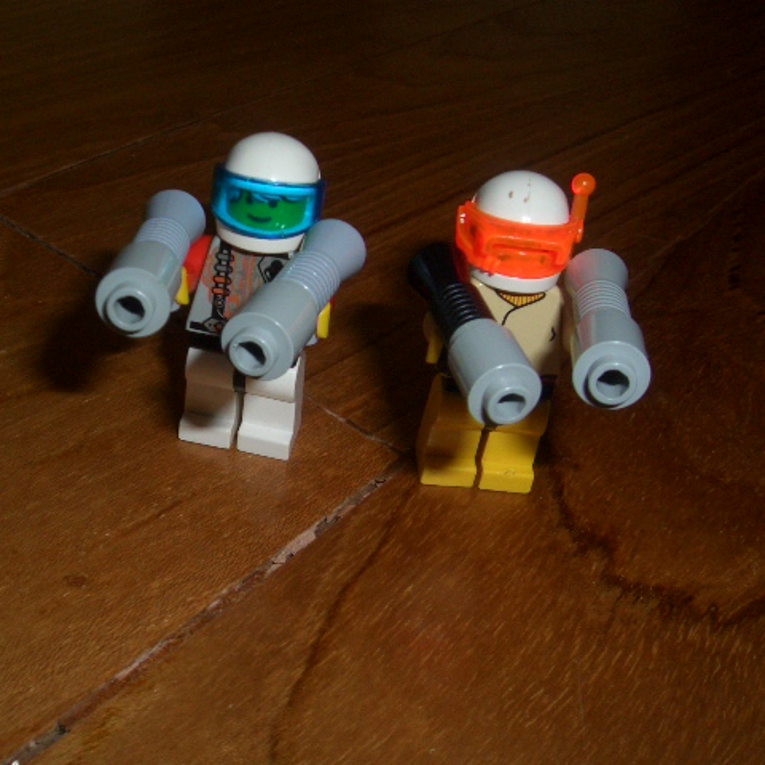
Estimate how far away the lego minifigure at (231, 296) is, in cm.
13.0
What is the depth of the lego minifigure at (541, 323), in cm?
12.8
